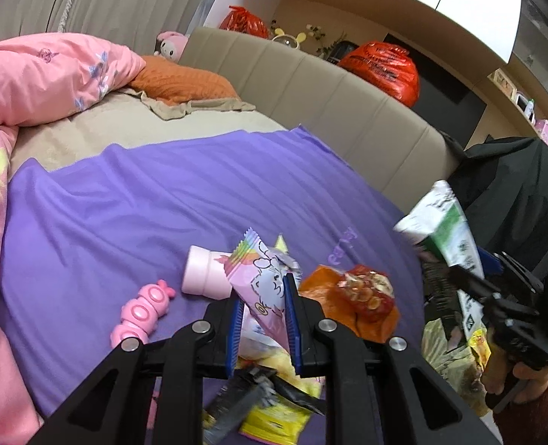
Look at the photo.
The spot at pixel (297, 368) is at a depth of 6.4 centimeters.
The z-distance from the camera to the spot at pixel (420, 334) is 31.1 centimeters.
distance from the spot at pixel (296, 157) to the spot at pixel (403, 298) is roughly 44.8 centimeters
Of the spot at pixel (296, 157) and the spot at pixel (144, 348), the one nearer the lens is the spot at pixel (144, 348).
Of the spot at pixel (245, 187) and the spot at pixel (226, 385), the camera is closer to the spot at pixel (226, 385).
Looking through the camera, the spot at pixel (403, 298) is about 35.8 centimeters away.
